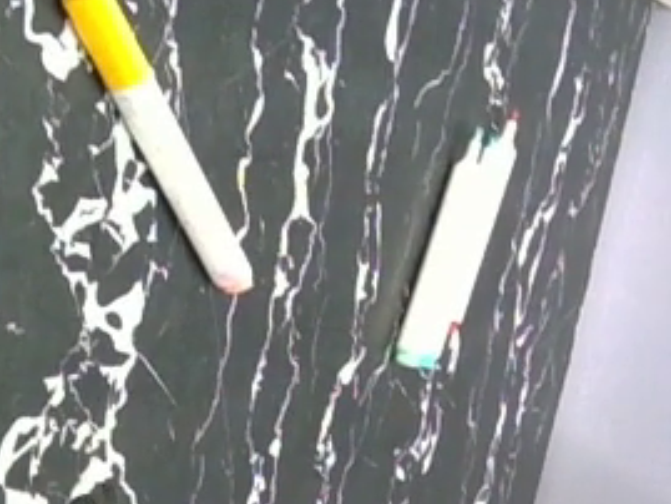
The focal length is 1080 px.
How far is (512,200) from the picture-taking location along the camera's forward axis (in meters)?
0.591

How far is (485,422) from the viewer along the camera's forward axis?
641 mm

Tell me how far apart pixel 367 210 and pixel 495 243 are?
0.495 feet

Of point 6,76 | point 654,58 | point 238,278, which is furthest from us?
point 654,58

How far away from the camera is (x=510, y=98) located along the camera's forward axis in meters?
0.551

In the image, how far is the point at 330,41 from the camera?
392 millimetres

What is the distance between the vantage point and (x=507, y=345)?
64.3 cm

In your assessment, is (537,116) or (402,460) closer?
(402,460)

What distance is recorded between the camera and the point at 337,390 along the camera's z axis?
1.506 ft

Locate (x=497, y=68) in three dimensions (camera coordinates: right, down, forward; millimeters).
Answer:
(72, -83, 529)

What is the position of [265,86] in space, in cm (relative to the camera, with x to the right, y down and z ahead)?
(-2.4, -5.3, 36.1)

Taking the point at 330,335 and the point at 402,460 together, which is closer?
the point at 330,335

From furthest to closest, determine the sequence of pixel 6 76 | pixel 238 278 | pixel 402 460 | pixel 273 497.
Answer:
pixel 402 460 → pixel 273 497 → pixel 238 278 → pixel 6 76

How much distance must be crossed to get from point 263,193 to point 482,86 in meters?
0.178

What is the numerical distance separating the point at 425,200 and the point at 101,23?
24.2 cm

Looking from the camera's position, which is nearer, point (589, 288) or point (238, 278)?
point (238, 278)

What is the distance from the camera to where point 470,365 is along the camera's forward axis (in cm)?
59.4

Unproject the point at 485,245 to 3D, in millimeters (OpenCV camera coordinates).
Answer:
(74, -2, 570)

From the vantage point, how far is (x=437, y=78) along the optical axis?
477 millimetres

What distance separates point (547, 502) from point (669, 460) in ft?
0.308

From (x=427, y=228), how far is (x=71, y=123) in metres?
0.247

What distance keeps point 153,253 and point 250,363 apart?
7.8cm

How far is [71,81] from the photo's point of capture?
0.280m
